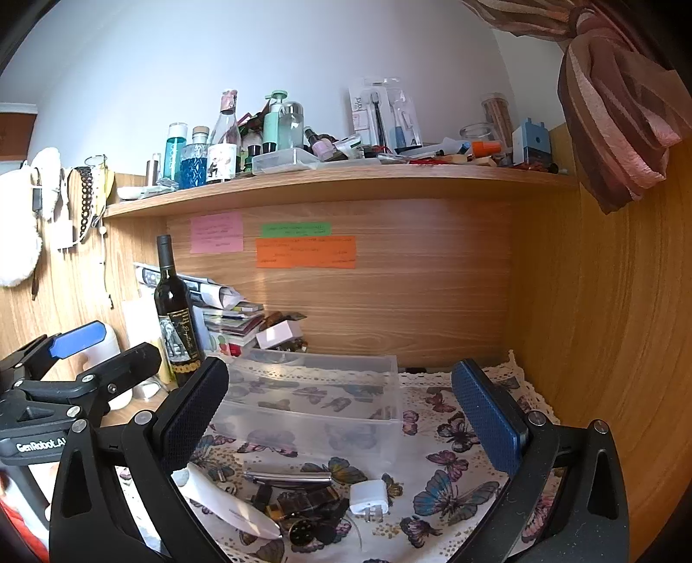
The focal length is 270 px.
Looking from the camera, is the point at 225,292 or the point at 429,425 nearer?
the point at 429,425

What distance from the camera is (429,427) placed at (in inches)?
12.93

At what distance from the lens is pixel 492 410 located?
7.0 centimetres

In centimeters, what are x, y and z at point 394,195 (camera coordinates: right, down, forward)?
(8.7, -15.0, 40.9)

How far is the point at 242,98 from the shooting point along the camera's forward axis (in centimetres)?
47.4

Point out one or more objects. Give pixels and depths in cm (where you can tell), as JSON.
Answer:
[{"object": "wine bottle", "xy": [173, 312], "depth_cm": 37.9}, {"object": "clear plastic bin", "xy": [320, 403]}, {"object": "cluttered shelf", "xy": [346, 182], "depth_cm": 28.7}]

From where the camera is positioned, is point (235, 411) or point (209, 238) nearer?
point (235, 411)

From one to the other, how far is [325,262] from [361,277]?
75 mm

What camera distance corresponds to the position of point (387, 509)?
0.642 ft

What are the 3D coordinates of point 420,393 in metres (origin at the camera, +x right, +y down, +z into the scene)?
(0.134, 0.179, 0.411)

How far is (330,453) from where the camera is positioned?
11.42 inches

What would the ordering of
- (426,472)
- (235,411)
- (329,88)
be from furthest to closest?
(329,88)
(235,411)
(426,472)

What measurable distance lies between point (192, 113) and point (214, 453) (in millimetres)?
721

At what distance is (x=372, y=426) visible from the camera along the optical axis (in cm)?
26.3

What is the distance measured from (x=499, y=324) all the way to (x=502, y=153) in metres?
0.348

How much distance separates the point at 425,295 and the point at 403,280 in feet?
0.175

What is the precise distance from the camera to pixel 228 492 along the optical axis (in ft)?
0.710

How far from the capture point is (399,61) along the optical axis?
408 millimetres
